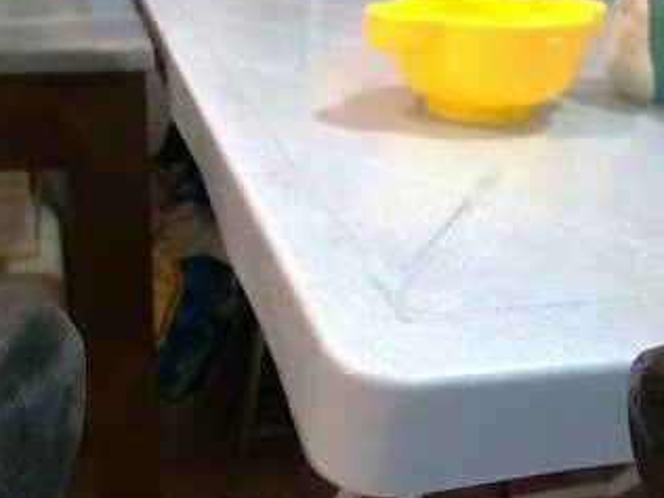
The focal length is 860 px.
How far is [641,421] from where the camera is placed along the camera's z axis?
0.325 ft

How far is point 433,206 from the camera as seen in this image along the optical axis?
1.224 feet

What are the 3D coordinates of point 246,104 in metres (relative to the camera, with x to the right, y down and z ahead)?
(-0.048, -0.081, 0.486)

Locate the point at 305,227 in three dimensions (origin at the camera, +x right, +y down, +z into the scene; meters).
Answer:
(-0.011, -0.008, 0.345)

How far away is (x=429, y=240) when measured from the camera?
34.2 centimetres

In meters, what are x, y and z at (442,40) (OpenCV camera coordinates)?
(0.057, -0.107, 0.453)

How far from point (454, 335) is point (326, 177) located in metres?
0.136

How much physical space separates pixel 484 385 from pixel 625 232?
0.452 feet

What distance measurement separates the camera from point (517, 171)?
0.421 meters

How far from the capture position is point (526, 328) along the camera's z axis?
0.288 m

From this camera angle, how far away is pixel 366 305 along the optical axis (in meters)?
0.293

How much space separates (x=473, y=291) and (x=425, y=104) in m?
0.224

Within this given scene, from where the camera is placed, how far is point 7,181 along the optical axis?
1119mm

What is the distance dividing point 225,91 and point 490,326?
27.6 cm

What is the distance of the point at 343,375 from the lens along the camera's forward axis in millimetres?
262

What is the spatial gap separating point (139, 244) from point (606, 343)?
48.1cm

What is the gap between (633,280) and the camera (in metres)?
0.326

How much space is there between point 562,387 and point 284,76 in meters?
0.322
